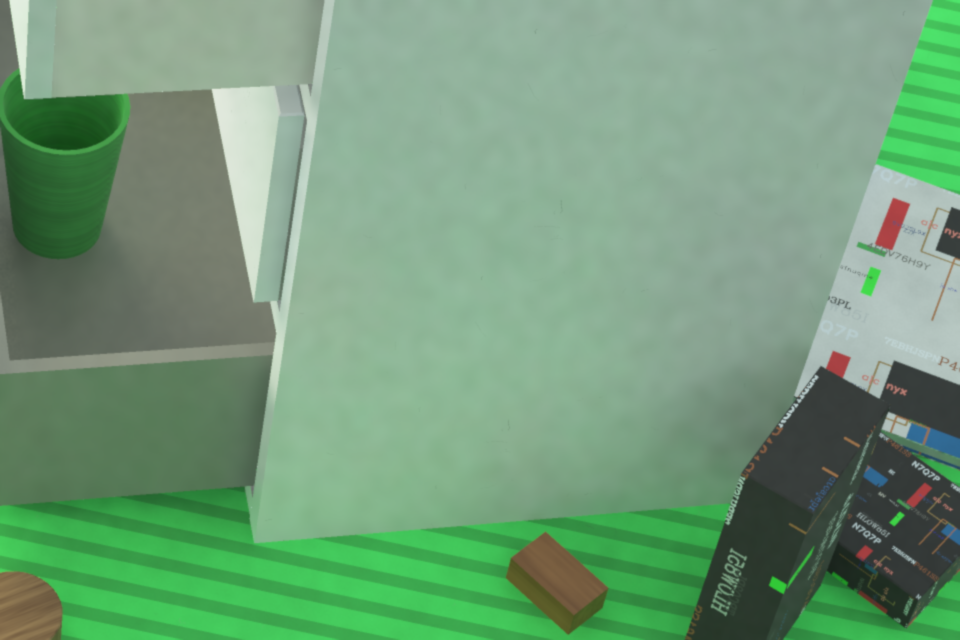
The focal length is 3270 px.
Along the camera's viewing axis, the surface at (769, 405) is 5.6 ft out.
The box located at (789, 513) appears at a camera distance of 5.2 ft.
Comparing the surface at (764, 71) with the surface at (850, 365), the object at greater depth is the surface at (850, 365).
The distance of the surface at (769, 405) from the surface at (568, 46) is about 1.1 ft.
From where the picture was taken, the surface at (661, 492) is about 5.8 ft away.
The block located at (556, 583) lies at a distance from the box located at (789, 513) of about 0.6 ft.
